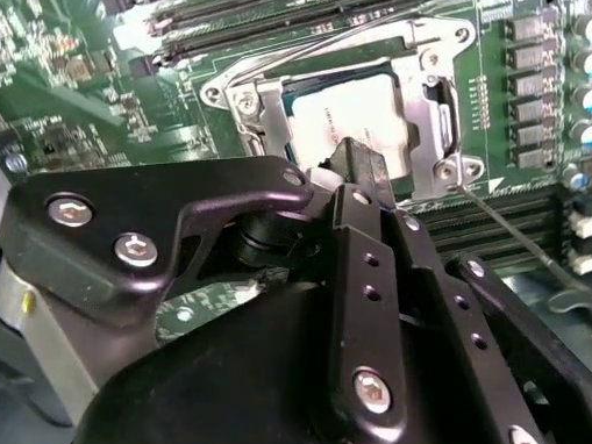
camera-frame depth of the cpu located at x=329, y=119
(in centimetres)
17.1 centimetres.

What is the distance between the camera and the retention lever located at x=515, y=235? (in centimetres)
20.2 centimetres.

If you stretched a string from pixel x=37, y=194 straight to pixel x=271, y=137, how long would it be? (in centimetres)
11.0 centimetres.

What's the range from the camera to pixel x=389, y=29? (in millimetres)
159 millimetres.

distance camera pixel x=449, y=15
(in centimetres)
15.6 centimetres.

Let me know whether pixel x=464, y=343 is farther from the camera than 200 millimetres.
Nope.

